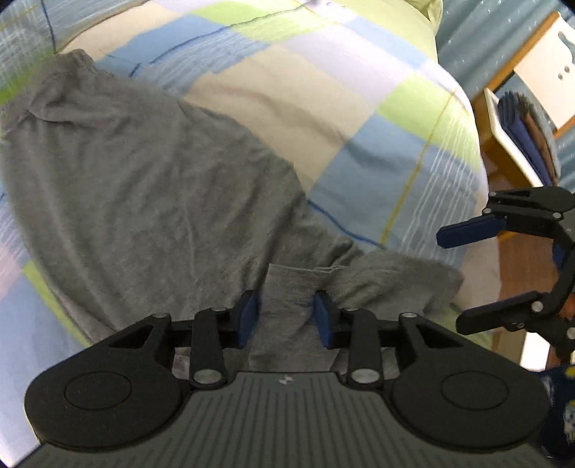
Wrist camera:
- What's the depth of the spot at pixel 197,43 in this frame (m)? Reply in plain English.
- The spot at pixel 197,43 sits 0.221 metres from the camera.
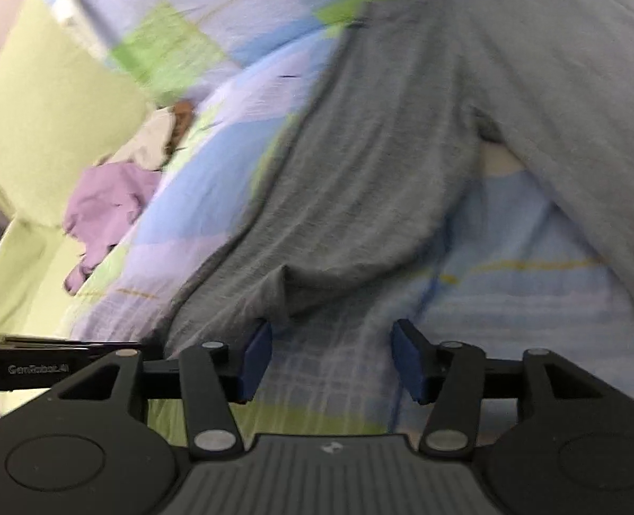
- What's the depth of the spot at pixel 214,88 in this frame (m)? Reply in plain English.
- The spot at pixel 214,88 sits 0.593 metres from the camera.
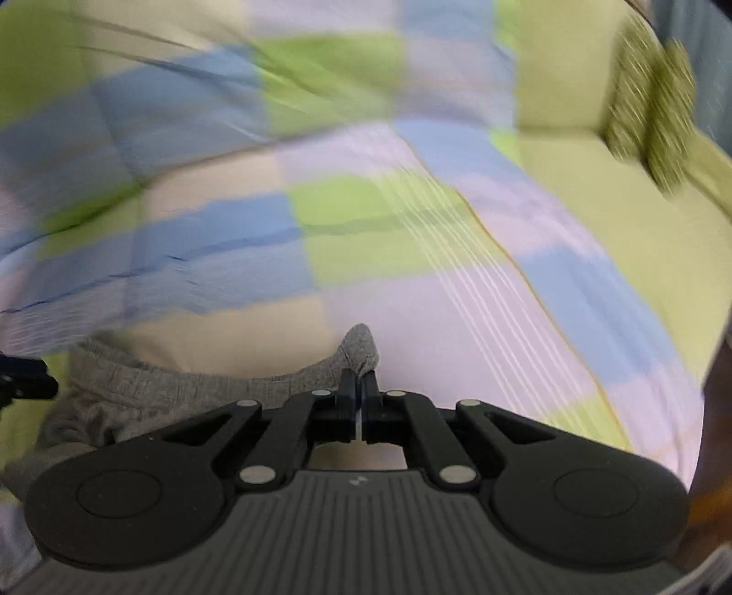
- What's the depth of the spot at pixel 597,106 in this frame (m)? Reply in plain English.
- The spot at pixel 597,106 sits 0.526 metres from the camera.
